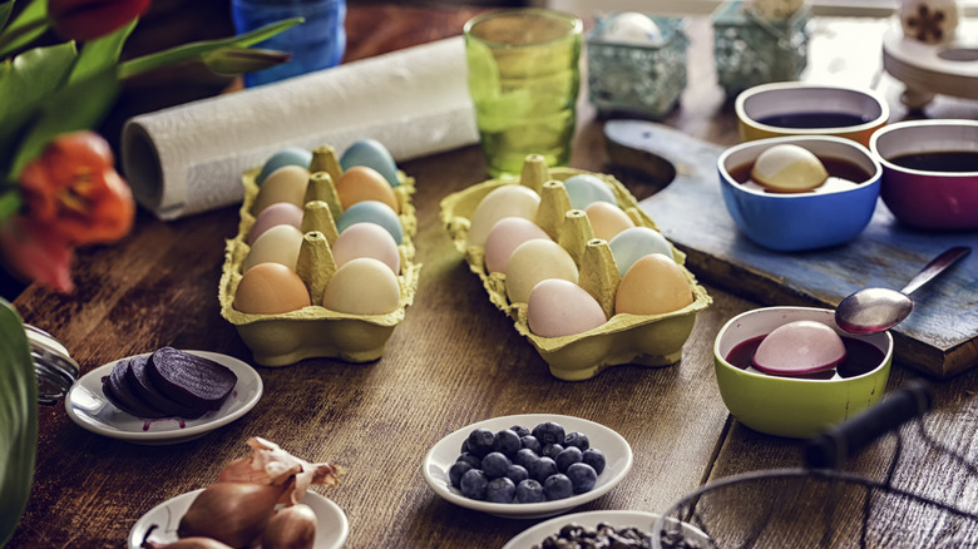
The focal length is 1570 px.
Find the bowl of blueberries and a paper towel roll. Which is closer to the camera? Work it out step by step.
Bowl of blueberries: at (528, 464), depth: about 81.6 cm
Paper towel roll: at (297, 117), depth: about 121.0 cm
Compare the depths: 81.6 < 121.0
Closer: bowl of blueberries
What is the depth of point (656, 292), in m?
0.914
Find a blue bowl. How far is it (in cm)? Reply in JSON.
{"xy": [800, 207], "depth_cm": 100.1}
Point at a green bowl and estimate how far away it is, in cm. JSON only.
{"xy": [794, 392], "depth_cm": 83.2}
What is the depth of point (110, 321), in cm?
103.5
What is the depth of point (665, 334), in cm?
92.1
